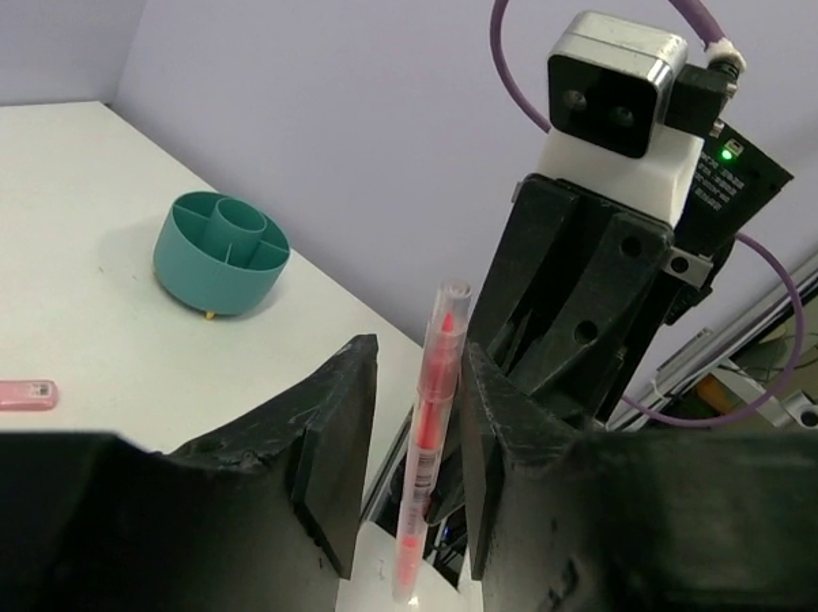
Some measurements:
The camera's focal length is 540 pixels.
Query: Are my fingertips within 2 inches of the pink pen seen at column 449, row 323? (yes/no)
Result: yes
